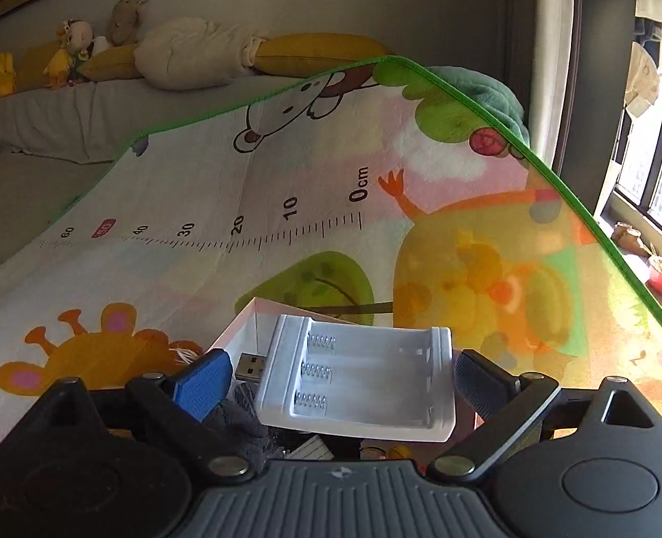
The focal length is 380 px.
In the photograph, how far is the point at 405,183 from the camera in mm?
406

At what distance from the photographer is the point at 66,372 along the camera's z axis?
294 millimetres

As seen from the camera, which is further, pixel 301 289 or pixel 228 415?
pixel 301 289

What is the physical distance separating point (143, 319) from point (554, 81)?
72.9 centimetres

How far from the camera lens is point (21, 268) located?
21.02 inches

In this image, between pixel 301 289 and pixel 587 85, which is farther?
pixel 587 85

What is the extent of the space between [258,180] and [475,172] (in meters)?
0.313

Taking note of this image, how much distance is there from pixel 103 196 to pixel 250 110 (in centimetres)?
35.1

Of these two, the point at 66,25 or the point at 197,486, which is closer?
the point at 197,486

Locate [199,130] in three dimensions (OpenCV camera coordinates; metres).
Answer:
(-0.254, -0.265, 0.670)

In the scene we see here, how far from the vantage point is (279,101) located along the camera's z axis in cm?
59.6

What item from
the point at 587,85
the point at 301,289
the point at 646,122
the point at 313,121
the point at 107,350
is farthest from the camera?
the point at 646,122

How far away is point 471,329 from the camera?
1.132ft

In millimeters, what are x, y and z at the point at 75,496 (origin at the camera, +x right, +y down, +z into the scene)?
(-41, 36, 42)

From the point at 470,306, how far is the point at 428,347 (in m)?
0.243

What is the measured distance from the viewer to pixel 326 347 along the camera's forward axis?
0.134 meters

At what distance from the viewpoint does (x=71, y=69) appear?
1.125 metres

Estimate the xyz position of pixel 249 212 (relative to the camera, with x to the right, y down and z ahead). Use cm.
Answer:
(-11.8, -8.0, 53.6)

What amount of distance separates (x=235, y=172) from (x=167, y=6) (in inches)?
41.90

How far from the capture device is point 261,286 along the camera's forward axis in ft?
1.513

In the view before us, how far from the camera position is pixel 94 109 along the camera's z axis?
1.096 meters

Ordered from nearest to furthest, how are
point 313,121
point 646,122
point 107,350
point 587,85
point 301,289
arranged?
point 107,350 < point 301,289 < point 313,121 < point 587,85 < point 646,122

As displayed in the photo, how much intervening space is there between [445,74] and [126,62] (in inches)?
42.62
